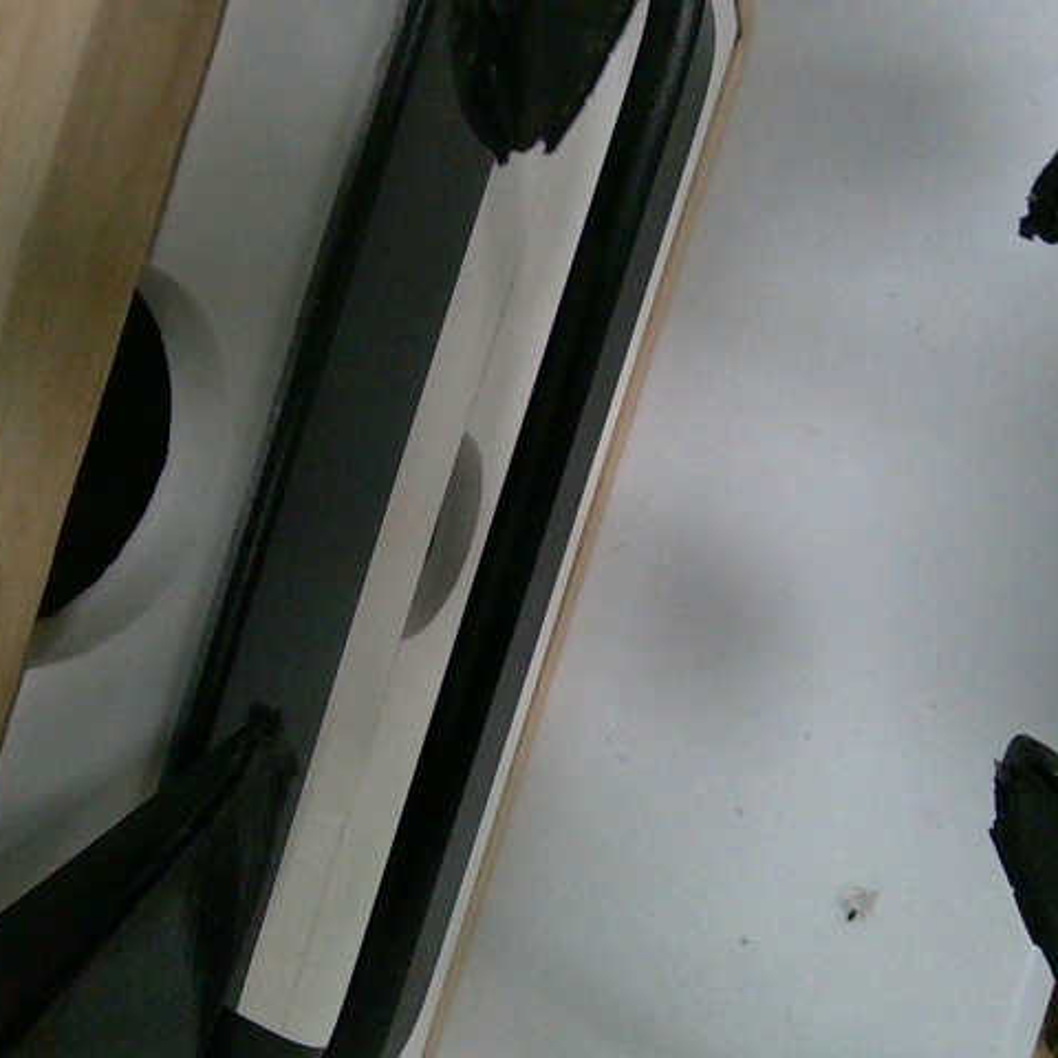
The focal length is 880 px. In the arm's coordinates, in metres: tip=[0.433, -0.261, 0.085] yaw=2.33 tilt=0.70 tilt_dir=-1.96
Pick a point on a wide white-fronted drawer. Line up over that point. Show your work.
Wide white-fronted drawer: at (263, 221)
Where the gripper would land: (752, 672)
Offset right in the picture: about -0.033 m
Offset up in the picture: about 0.054 m
Picture right, in the arm's axes = (cos(yaw), sin(yaw)) = (cos(2.33), sin(2.33)) = (-0.688, 0.725)
Picture up, in the arm's axes = (-sin(yaw), cos(yaw)) = (-0.725, -0.688)
Move = offset right * picture right + offset up * picture up = -0.033 * (-0.688, 0.725) + 0.054 * (-0.725, -0.688) = (-0.016, -0.061) m
Target = tip + move = (0.433, -0.261) + (-0.016, -0.061) = (0.417, -0.322) m
Distance to move = sqrt((-0.016)^2 + (-0.061)^2) = 0.063 m
Lined up to begin with (within 0.02 m)? 0.063 >= 0.02, so no
